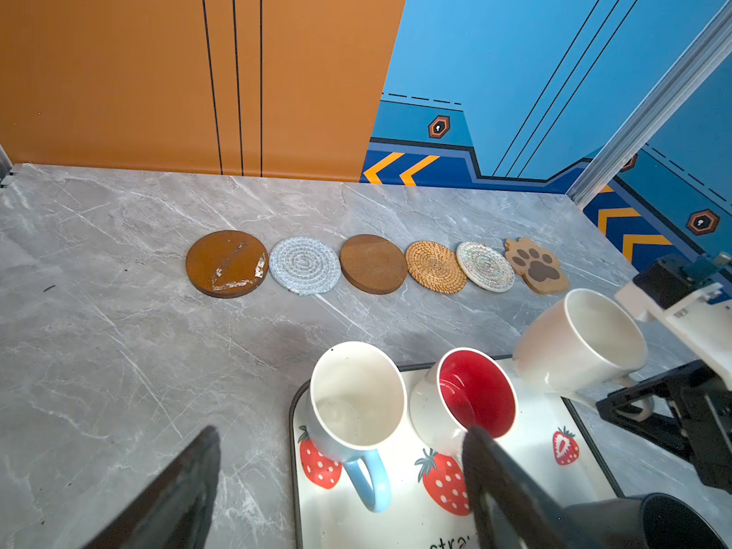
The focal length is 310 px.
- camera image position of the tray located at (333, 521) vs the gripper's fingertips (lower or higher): lower
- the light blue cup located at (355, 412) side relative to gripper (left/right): right
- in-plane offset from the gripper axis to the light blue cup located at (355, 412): right 2 centimeters, down 20 centimeters
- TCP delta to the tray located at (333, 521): left 1 centimeter, down 23 centimeters, forward 10 centimeters
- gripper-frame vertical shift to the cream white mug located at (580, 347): down 10 centimeters
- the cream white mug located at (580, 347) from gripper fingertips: 29 centimeters
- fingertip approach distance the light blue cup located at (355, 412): 17 centimeters
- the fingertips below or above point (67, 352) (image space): below
